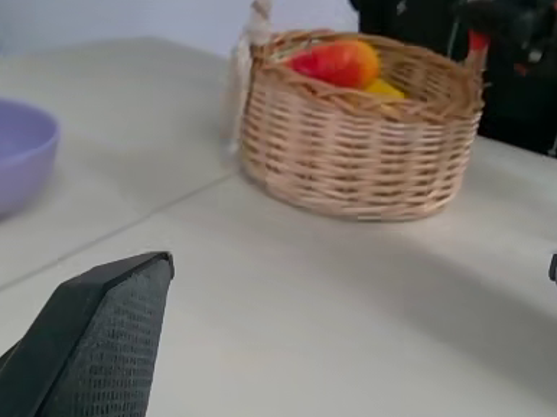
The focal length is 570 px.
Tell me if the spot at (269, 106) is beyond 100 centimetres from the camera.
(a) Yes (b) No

b

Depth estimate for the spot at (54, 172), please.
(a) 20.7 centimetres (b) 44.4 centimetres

b

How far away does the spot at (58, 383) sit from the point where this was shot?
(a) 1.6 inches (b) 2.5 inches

b

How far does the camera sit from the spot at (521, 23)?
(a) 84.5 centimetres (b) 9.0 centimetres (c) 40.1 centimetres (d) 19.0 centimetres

c

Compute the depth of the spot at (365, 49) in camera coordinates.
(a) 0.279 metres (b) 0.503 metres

b

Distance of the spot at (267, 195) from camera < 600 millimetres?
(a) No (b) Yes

b

